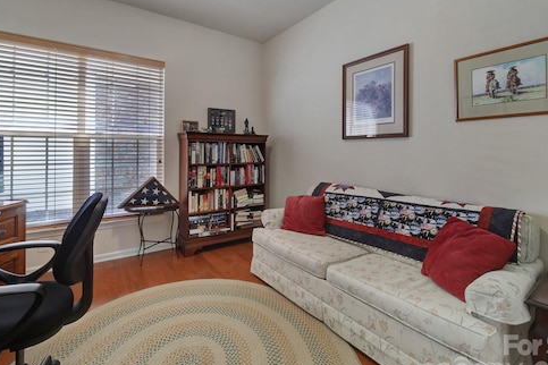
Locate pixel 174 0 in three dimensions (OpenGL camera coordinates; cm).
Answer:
(-109, 198, -262)

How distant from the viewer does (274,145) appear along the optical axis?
3736mm

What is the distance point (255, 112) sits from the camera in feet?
12.6

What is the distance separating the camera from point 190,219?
3.11 meters

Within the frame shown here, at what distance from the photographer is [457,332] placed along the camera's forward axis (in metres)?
1.32

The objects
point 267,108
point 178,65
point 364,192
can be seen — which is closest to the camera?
point 364,192

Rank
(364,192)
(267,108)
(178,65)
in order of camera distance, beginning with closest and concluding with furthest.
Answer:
1. (364,192)
2. (178,65)
3. (267,108)

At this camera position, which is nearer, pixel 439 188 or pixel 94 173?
pixel 439 188

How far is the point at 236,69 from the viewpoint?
359 centimetres

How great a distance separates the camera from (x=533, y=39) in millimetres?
1666

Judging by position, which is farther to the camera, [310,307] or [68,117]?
[68,117]

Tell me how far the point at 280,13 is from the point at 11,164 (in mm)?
3189

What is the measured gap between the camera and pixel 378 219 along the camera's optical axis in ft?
7.32

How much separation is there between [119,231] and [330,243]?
90.5 inches

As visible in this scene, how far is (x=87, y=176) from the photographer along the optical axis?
2.69m

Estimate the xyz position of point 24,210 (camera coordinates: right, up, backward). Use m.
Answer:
(-2.13, -0.23, -2.14)

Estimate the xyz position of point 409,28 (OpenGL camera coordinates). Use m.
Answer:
(1.13, 1.32, -2.22)

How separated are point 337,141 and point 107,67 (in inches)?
104

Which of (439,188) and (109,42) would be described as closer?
(439,188)

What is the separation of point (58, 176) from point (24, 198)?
335 millimetres

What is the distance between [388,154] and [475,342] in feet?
5.04

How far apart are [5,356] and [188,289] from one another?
1152mm

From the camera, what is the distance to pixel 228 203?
3.35 m
